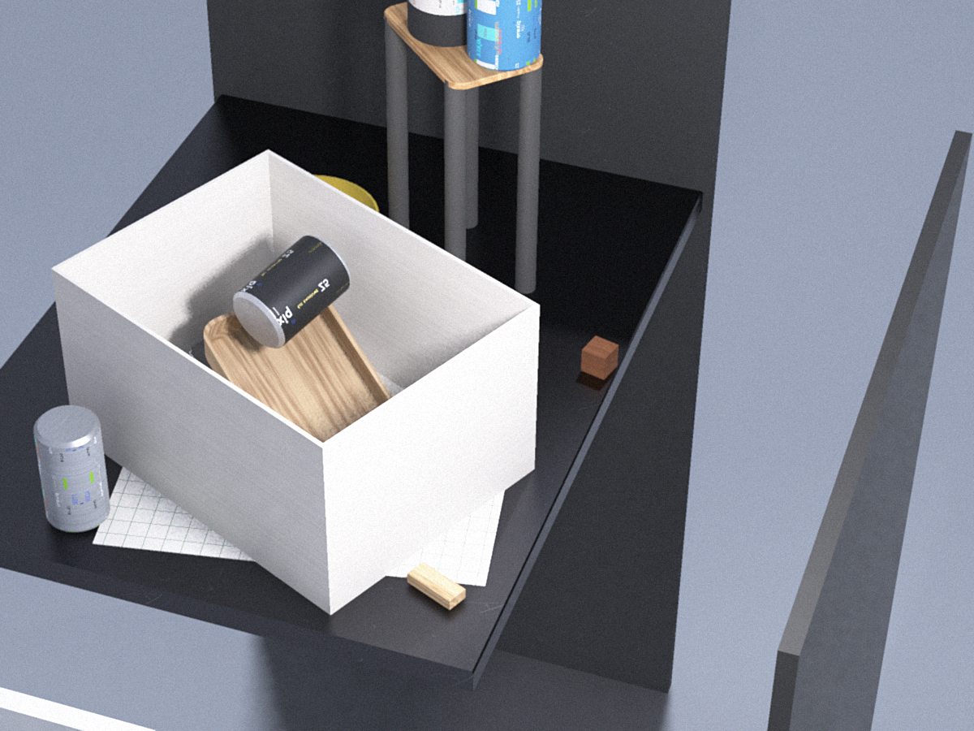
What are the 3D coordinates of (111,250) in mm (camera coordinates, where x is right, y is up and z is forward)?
(-391, 120, 2415)

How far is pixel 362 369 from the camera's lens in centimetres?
247.4

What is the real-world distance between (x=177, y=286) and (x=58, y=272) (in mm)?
188

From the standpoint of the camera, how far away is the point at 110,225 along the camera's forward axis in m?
4.334

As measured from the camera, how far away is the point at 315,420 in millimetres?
2454

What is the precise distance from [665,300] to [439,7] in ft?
2.115

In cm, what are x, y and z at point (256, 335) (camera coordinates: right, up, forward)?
(-24.3, 3.1, 244.9)

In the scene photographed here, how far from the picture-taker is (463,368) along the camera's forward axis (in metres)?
2.274

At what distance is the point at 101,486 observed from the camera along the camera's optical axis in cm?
236.3

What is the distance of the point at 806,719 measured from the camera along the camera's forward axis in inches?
89.59

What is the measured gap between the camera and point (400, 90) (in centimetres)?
262.8

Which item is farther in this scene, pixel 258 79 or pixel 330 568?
pixel 258 79

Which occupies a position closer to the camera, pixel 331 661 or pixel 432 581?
pixel 432 581

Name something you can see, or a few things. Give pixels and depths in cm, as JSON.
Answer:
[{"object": "can", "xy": [291, 291], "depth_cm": 241.4}, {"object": "block", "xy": [436, 586], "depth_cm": 230.7}]

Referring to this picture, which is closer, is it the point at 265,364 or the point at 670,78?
the point at 265,364

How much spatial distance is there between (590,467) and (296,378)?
81.8 cm

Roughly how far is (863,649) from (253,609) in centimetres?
88.2

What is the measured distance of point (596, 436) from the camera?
317.2cm
